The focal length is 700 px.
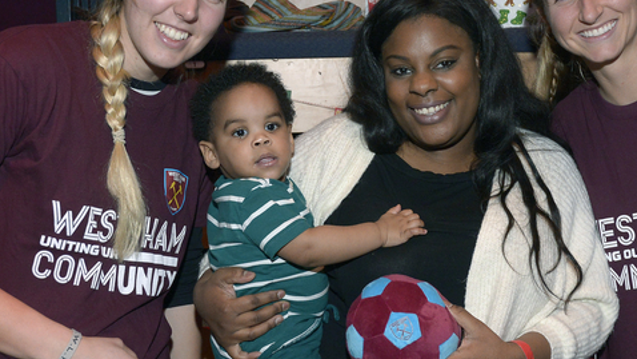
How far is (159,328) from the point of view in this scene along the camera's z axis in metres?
1.70

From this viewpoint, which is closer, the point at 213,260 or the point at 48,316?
the point at 48,316

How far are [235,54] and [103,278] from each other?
42.7 inches

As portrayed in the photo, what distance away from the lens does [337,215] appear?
1.77m

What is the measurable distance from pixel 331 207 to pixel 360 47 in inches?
18.7

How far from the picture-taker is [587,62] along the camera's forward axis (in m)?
1.76

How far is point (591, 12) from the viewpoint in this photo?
1.63 m

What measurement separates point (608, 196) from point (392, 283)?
633mm

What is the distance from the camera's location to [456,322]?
1486mm

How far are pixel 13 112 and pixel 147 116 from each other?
30cm

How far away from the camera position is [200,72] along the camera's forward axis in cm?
235

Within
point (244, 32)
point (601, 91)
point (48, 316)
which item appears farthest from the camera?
point (244, 32)

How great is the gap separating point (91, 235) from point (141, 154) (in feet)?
0.70

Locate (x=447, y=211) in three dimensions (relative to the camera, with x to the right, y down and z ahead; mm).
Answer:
(319, 79, 1718)

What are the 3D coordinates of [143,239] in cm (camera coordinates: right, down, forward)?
(-39, 13, 160)

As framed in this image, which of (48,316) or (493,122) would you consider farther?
(493,122)

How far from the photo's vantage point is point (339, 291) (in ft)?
5.82

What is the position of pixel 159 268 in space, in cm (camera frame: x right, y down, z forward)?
(-36, 20, 166)

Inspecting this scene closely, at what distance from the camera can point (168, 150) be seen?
1682 mm

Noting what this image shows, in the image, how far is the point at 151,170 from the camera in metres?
1.63

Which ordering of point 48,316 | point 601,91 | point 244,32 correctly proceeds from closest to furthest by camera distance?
point 48,316 < point 601,91 < point 244,32

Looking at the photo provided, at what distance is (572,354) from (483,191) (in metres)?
0.44
